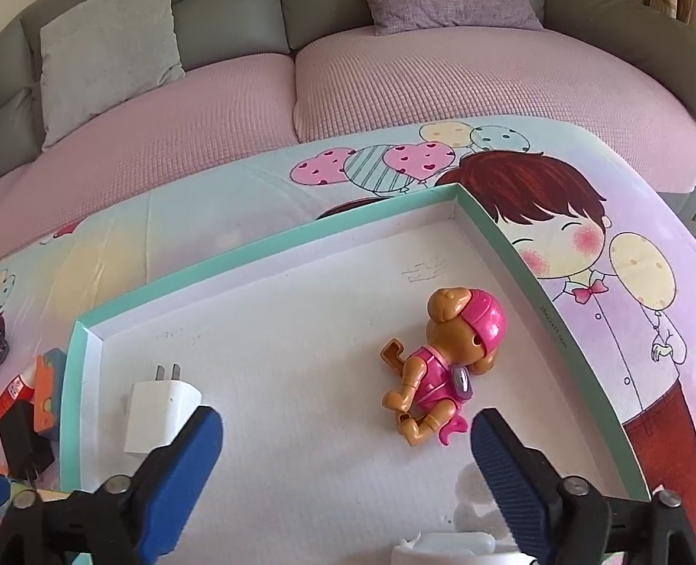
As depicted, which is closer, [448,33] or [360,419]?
[360,419]

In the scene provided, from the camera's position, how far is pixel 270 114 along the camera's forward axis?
0.46 meters

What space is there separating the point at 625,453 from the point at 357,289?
0.18 m

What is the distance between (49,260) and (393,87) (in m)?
0.47

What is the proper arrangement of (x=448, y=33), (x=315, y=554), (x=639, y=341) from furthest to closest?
(x=448, y=33) → (x=639, y=341) → (x=315, y=554)

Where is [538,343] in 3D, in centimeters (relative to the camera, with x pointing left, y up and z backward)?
(-10.6, -3.2, -17.9)

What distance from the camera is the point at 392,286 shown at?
21.9 centimetres

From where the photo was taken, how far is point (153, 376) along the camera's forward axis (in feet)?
0.67

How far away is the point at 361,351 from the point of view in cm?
19.6

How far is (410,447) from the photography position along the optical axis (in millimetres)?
160

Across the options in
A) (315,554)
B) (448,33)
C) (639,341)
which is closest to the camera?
(315,554)

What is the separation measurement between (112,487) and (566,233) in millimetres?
275

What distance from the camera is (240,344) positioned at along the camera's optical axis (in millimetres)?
209

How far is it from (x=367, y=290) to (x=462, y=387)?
0.09m

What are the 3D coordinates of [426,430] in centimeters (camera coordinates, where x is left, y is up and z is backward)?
(-3.4, -6.4, -14.6)

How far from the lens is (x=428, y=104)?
0.39 m

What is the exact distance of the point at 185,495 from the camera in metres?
0.08

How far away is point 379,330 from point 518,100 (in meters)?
0.38

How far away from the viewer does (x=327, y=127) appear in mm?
418

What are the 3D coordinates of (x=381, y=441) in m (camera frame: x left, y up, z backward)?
(-0.017, -0.077, -0.164)

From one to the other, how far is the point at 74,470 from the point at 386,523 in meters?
0.18

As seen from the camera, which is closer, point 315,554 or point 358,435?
point 315,554

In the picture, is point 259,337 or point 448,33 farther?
point 448,33
